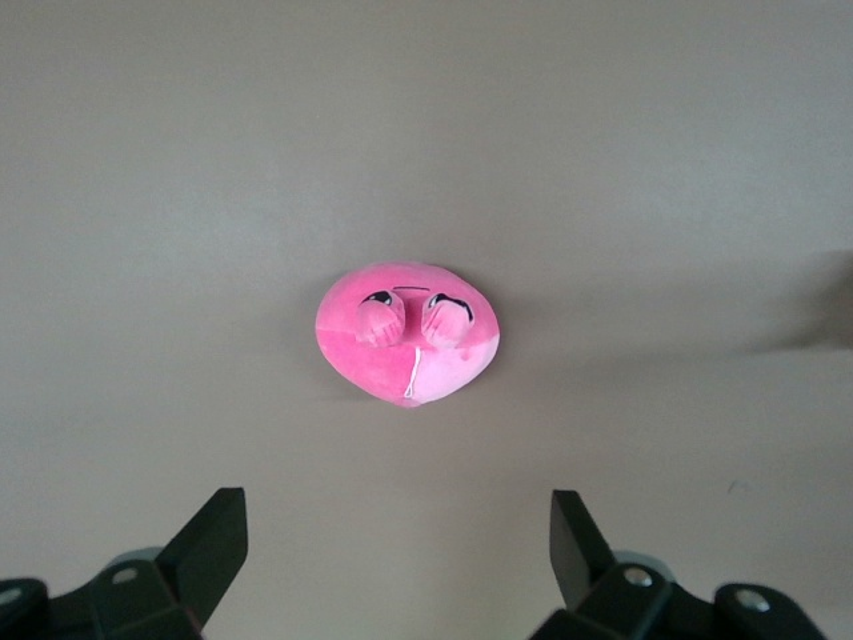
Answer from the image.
[request] How much reach is still needed along the approach axis to get level with the pink toy, in millimeters? Use a full sentence.
[reply] Projected onto the approach axis, the distance from the fingertips to the pink toy comes to 314 millimetres.
[request] Is the closest approach of the TCP's axis to the pink toy within 50 millimetres?
[reply] Yes
